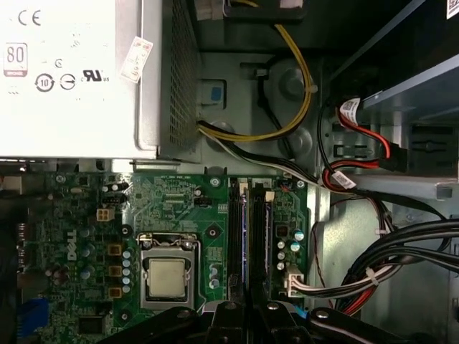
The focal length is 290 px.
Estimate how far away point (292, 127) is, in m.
0.207
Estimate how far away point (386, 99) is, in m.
0.158
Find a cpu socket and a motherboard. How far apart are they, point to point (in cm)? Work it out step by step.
Cpu socket: at (169, 256), depth ≈ 23.7 cm
Motherboard: at (125, 247), depth ≈ 24.3 cm
Gap across the image ≈ 4.0 cm
Depth gap = 24.3 − 23.7 = 0.6 cm
Distance = √(gap across the image² + depth gap²) = √(4.0² + 0.6²) = 4.0 cm
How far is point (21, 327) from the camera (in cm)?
21.8
